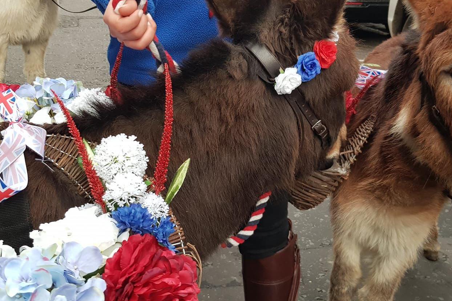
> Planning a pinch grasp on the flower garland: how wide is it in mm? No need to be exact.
Approximately 49 mm
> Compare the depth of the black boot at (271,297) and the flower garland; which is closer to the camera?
The flower garland
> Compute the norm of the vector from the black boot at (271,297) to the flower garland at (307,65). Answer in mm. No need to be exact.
Approximately 655 mm
